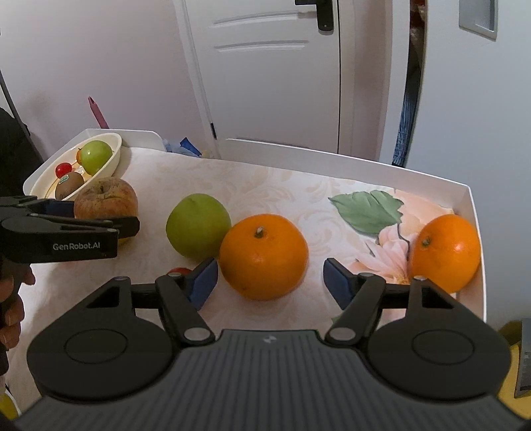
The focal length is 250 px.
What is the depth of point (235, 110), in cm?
128.8
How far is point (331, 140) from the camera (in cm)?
117.5
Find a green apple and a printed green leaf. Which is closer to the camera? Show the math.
Green apple: pixel (198, 225), depth ≈ 17.3 cm
Printed green leaf: pixel (373, 211), depth ≈ 21.2 cm
Compare the depths: 17.3 < 21.2
Answer: green apple
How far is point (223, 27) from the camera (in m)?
0.951
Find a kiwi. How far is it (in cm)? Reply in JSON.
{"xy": [70, 181], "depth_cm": 25.8}
